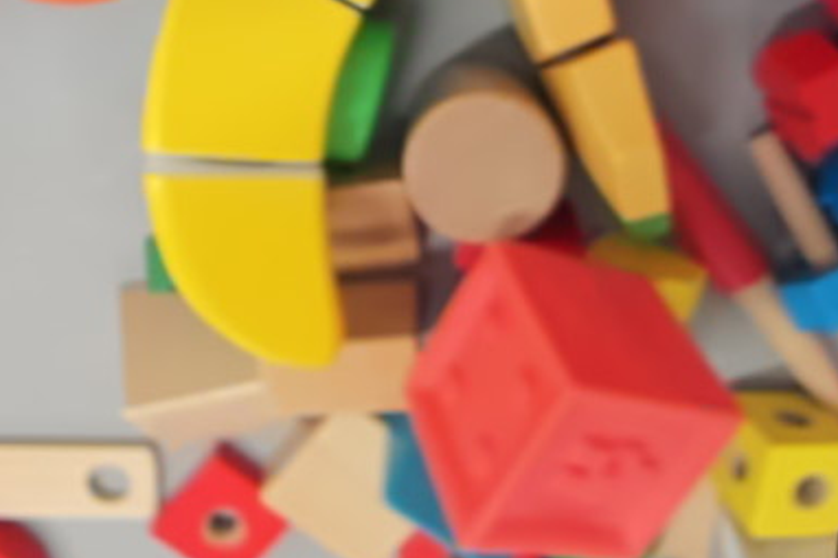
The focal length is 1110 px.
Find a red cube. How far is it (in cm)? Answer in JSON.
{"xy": [571, 411], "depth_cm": 25.0}
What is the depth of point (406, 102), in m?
0.328
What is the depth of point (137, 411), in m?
0.325
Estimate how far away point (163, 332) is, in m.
0.332
